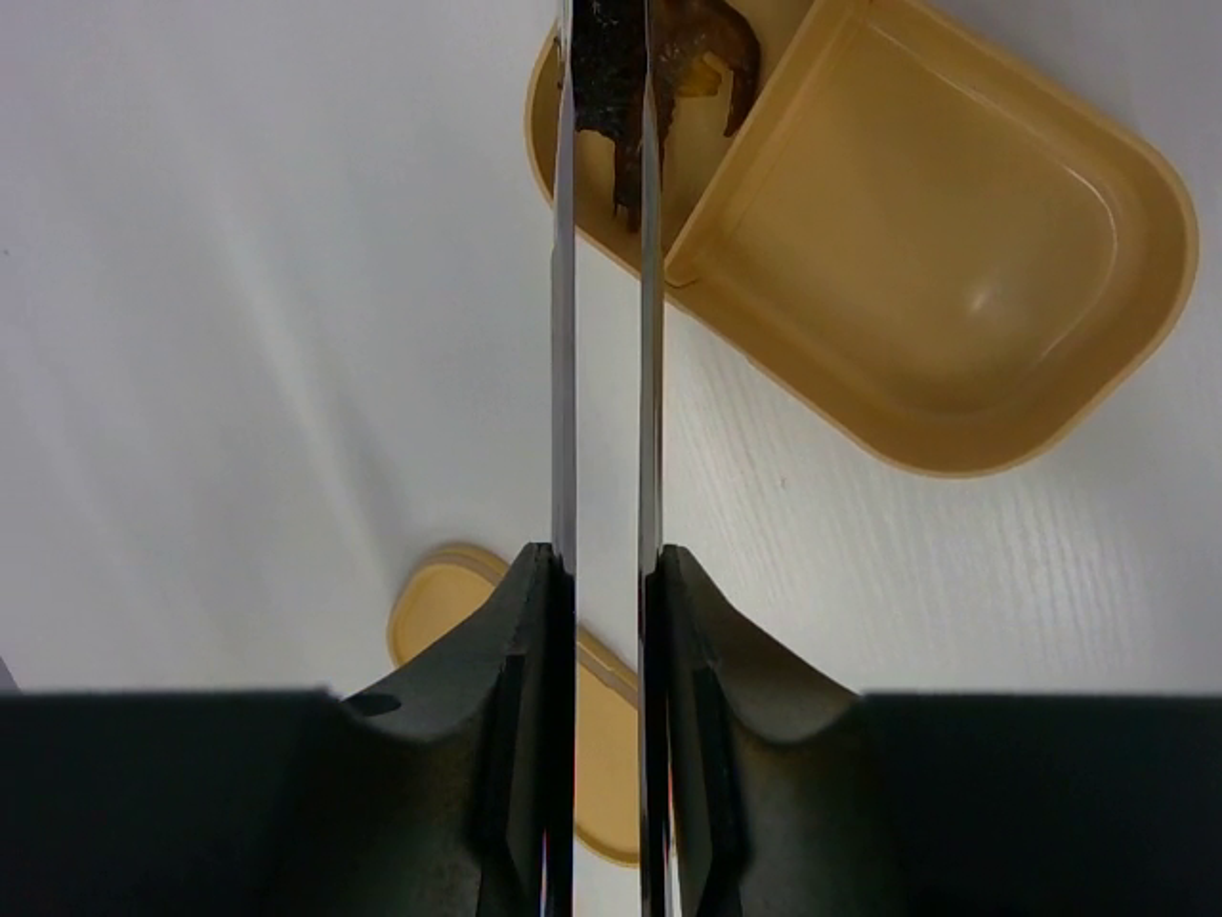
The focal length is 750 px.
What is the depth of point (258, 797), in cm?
3.2
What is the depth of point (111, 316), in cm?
41.1
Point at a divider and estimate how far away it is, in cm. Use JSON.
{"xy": [743, 132], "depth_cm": 21.8}
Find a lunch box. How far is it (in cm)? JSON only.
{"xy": [1070, 411], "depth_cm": 20.5}
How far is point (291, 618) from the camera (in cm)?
43.1
